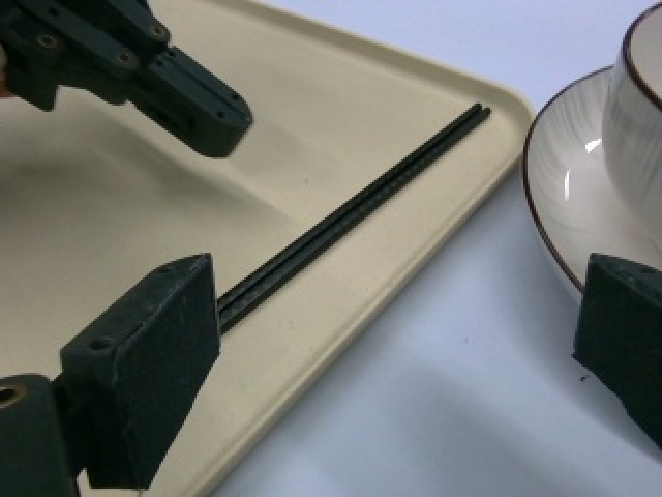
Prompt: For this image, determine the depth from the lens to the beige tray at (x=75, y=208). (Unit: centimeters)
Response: I'd estimate 21.4 centimeters.

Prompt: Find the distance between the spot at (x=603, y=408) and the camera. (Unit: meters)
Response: Approximately 0.128 meters.

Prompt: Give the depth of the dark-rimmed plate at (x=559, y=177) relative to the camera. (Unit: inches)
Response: Roughly 6.7 inches.

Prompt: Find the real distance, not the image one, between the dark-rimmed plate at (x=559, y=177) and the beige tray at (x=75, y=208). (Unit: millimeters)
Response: ~212 millimeters

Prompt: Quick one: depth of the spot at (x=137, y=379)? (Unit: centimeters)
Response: Roughly 6.8 centimeters.

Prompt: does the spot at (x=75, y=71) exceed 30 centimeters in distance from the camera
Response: No

